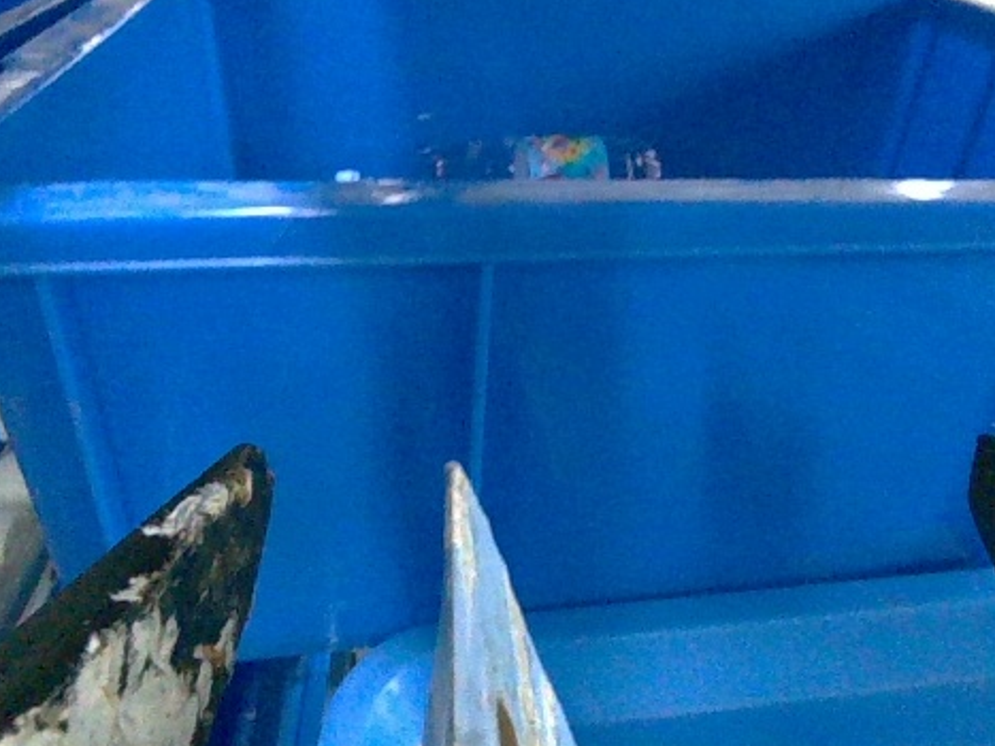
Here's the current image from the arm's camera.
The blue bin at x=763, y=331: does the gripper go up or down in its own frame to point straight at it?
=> Down
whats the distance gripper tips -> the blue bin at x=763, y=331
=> Roughly 145 millimeters
